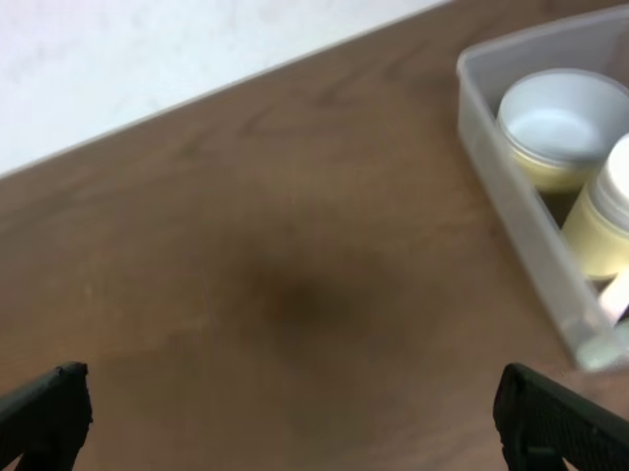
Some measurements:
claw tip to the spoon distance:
12.7 inches
